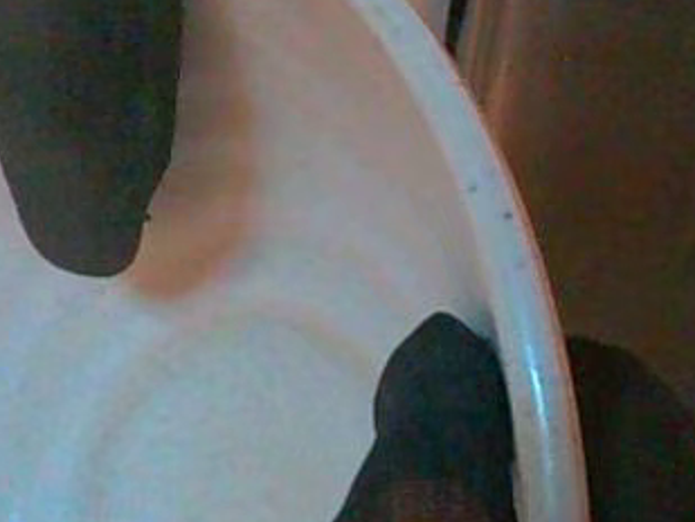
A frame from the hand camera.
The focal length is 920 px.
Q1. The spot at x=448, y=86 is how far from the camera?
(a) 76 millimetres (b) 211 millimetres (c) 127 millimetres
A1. (a) 76 millimetres

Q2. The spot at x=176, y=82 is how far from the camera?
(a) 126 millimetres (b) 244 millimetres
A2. (a) 126 millimetres

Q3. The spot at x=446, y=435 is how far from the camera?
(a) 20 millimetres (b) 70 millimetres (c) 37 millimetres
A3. (b) 70 millimetres

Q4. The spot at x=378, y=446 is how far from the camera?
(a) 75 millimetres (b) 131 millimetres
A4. (a) 75 millimetres

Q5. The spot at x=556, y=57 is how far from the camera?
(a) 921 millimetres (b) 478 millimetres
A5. (b) 478 millimetres

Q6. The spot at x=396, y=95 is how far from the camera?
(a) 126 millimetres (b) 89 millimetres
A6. (b) 89 millimetres

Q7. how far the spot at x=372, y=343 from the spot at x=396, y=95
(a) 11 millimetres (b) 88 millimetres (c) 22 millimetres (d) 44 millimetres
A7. (d) 44 millimetres

